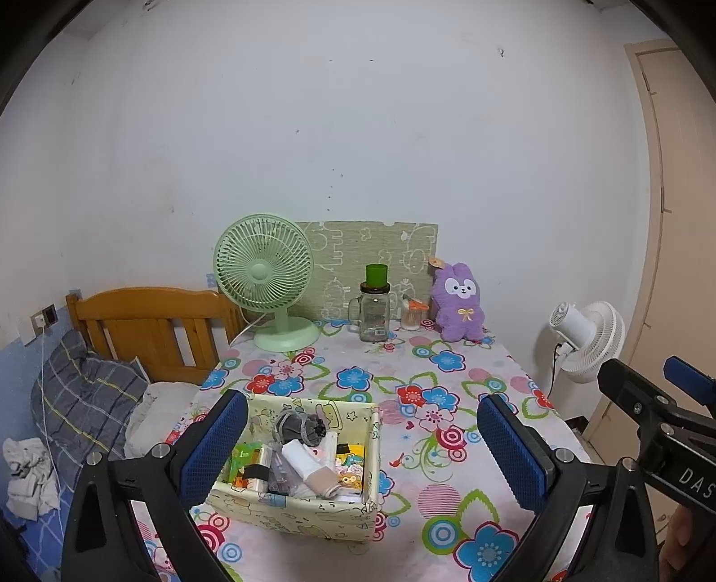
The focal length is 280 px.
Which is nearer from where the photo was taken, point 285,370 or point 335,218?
point 285,370

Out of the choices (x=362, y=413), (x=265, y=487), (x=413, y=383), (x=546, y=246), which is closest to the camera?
(x=265, y=487)

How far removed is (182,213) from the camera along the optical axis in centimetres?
69.4

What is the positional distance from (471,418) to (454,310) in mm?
318

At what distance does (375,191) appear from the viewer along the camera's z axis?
706 mm

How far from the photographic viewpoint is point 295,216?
72.0cm

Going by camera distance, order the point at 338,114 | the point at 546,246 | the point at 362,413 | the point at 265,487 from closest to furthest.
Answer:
1. the point at 265,487
2. the point at 362,413
3. the point at 338,114
4. the point at 546,246

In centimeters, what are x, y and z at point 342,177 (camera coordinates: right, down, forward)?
(-4.2, -30.0, 69.1)

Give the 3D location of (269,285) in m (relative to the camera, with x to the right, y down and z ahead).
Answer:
(-0.180, -0.012, 0.542)

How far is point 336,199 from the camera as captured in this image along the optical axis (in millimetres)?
709

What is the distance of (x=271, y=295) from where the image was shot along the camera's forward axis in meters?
0.556

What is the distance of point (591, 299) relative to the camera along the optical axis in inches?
31.95

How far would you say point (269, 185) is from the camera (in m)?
0.689

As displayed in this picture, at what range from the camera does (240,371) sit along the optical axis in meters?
0.549

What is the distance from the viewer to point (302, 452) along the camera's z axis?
279 millimetres

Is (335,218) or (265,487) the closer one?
(265,487)

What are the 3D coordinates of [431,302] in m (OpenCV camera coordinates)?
(0.218, 0.032, 0.800)

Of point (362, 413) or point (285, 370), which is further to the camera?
point (285, 370)

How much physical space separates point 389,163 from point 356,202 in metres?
0.141

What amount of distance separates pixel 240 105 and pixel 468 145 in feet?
2.133

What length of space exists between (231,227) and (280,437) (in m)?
0.403

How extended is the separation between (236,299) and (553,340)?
3.533 feet

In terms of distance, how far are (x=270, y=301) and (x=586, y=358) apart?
2.977 feet
